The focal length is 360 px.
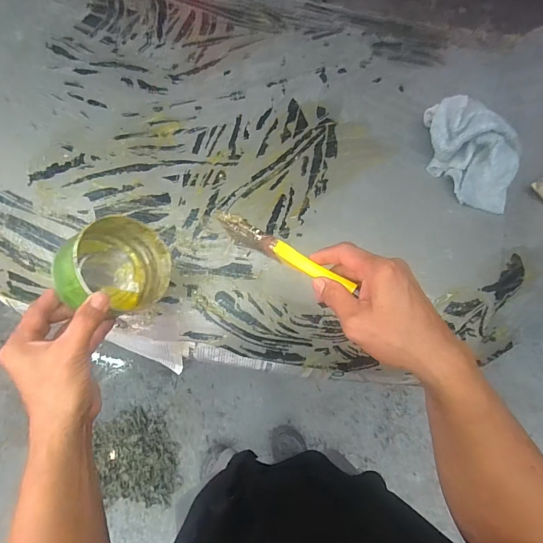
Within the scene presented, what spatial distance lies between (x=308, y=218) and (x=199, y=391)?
101.0 cm

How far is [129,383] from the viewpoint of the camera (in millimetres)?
1319

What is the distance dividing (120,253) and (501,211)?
58.8cm

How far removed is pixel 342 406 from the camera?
137.1 centimetres

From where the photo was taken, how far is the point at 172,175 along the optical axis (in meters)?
0.54

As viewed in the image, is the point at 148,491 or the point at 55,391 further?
the point at 148,491

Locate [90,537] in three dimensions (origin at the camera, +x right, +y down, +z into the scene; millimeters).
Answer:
(-158, 233, 314)

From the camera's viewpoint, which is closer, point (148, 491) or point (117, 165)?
point (117, 165)

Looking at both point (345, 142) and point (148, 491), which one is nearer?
point (345, 142)

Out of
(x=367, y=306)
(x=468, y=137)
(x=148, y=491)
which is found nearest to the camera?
(x=367, y=306)

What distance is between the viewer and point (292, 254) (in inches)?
13.92

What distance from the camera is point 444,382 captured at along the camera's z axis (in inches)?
10.99

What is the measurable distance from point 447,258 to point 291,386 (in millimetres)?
959

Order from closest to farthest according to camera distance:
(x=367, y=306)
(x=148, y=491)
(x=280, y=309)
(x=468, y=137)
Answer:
(x=367, y=306) → (x=280, y=309) → (x=468, y=137) → (x=148, y=491)

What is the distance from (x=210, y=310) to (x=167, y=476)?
3.215 feet

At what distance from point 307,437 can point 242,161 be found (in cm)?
108.8

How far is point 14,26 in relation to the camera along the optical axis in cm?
66.5

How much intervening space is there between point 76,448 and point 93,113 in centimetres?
50.2

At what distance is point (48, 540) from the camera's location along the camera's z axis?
0.29 metres

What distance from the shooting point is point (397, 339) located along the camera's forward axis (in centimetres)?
28.8

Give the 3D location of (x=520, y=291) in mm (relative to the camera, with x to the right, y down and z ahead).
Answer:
(386, 30, 557)

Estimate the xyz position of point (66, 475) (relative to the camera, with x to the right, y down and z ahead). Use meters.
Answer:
(-0.176, 0.175, 0.307)

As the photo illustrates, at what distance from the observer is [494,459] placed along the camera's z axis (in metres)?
0.29
